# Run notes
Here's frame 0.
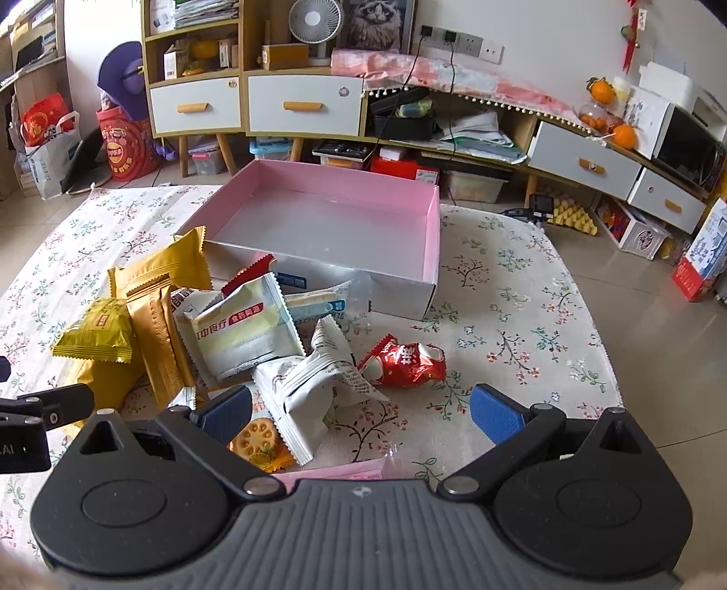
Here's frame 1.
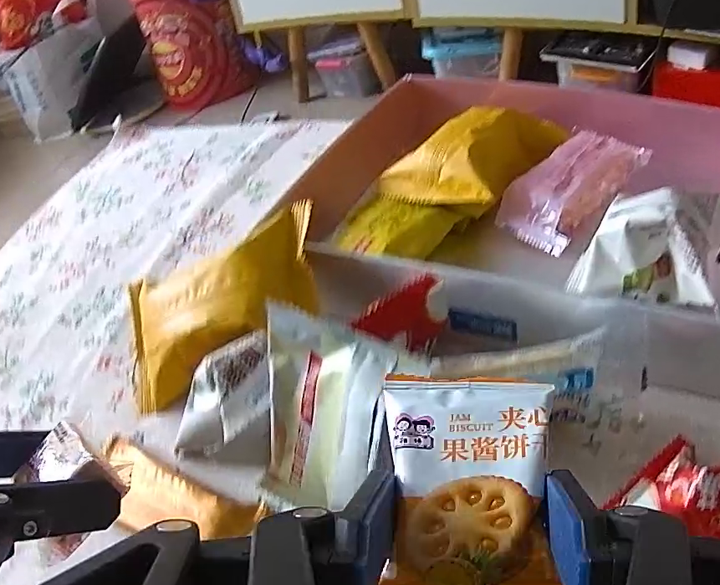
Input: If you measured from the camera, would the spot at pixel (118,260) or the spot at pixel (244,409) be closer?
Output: The closer one is the spot at pixel (244,409).
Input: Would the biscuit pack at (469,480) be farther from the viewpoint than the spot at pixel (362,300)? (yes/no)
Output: no
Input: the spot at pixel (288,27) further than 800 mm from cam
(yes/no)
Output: yes
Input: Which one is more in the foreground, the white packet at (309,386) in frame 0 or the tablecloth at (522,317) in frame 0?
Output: the white packet
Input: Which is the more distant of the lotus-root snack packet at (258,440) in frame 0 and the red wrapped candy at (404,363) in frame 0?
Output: The red wrapped candy, by depth.
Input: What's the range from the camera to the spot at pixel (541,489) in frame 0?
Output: That's 50 mm.
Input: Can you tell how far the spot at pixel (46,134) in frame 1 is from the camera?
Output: Approximately 1622 mm.
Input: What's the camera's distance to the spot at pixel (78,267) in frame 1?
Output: Close to 434 mm.
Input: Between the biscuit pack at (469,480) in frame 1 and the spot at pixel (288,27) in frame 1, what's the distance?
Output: Straight line: 1220 mm.
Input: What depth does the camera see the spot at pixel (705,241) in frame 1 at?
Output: Roughly 246 mm.
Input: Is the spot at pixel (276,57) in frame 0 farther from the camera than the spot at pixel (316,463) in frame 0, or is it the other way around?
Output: That would be the spot at pixel (276,57) in frame 0.
